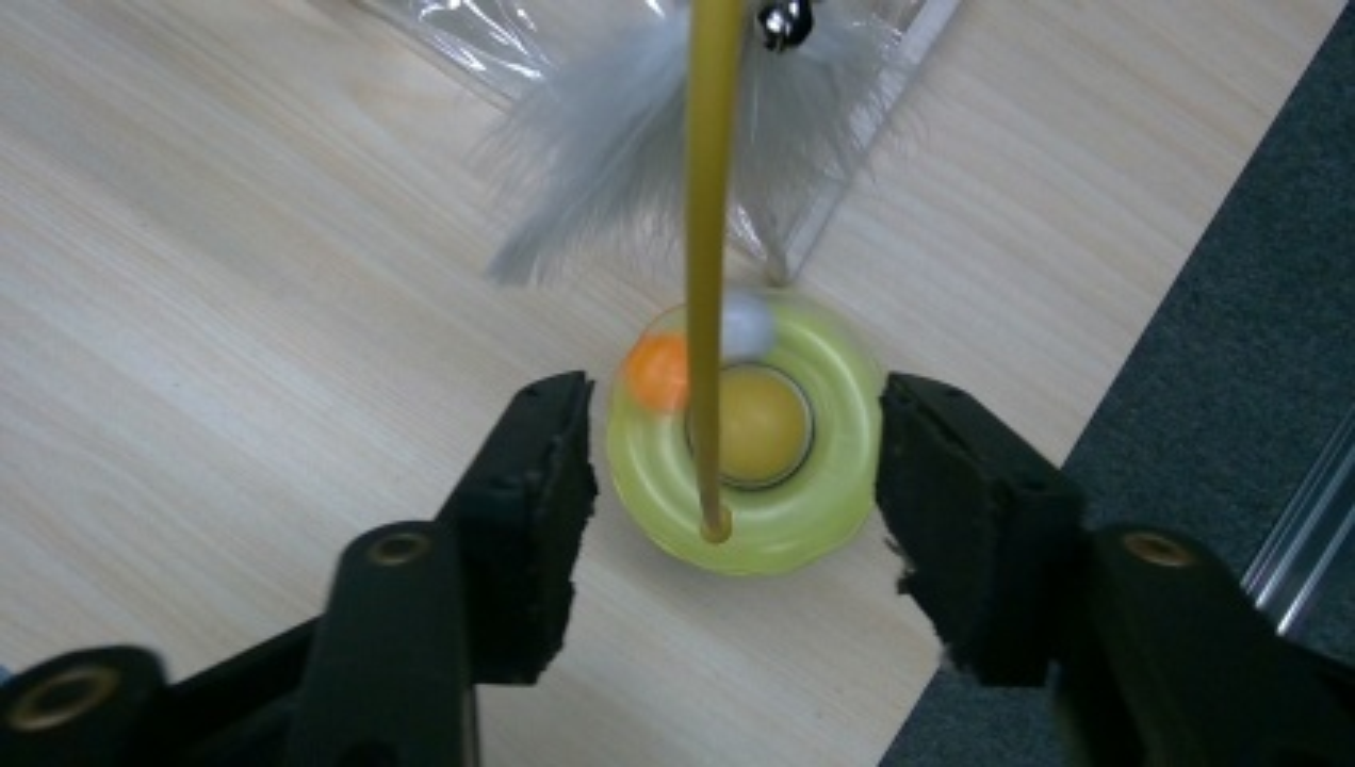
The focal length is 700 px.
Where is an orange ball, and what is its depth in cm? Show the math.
Pixel: (656, 359)
Edges: (656, 333), (656, 410)
Size in the image = 410 − 333 = 77 px
True size ≈ 2.3 cm
Distance = focal length × true size ÷ size in the image = 700 × 2.3 ÷ 77 = 20.9 cm
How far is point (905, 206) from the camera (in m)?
0.26
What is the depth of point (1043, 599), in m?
0.07
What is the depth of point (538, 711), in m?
0.25
